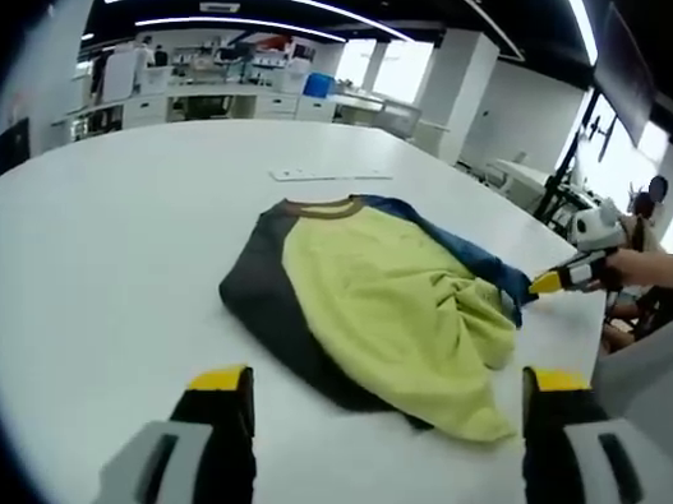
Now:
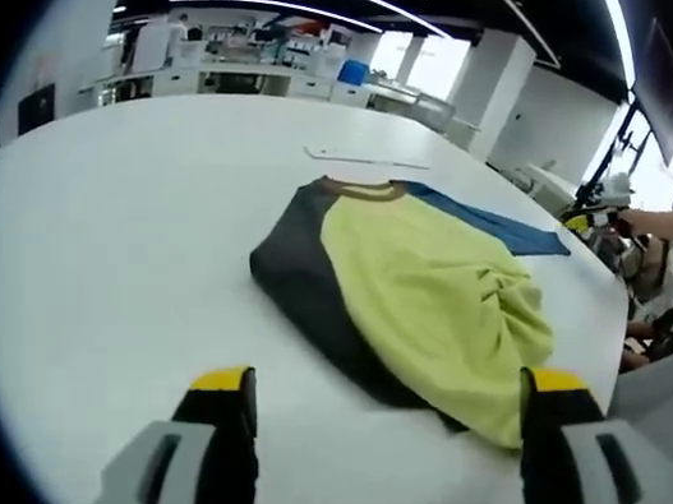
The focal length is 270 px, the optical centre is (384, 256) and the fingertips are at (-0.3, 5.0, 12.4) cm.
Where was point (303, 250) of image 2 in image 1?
[267, 274]
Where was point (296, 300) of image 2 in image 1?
[263, 322]
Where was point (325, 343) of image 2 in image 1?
[291, 358]
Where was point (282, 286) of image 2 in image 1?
[250, 310]
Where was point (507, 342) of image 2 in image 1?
[466, 341]
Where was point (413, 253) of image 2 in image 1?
[370, 266]
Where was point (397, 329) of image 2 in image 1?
[356, 340]
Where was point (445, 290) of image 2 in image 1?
[400, 299]
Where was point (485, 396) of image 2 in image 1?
[446, 393]
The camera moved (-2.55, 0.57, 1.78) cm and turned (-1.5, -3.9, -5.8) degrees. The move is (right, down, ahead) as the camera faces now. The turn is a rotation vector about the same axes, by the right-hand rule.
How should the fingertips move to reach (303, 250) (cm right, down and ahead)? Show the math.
Match in image 1: (267, 274)
Lens distortion: too large to triangulate
Estimated depth ≈ 22.7 cm
Right of the camera ≈ -7.1 cm
Down from the camera ≈ -0.5 cm
Offset = (right, down, depth) - fingertips = (-7.1, -0.5, 22.7) - (-0.3, 5.0, 12.4) = (-6.8, -5.5, 10.3) cm
Between the fingers? no
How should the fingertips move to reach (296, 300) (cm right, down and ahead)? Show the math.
Match in image 1: (263, 322)
Lens distortion: too large to triangulate
Estimated depth ≈ 19.1 cm
Right of the camera ≈ -6.5 cm
Down from the camera ≈ 3.3 cm
Offset = (right, down, depth) - fingertips = (-6.5, 3.3, 19.1) - (-0.3, 5.0, 12.4) = (-6.2, -1.7, 6.7) cm
Between the fingers? no
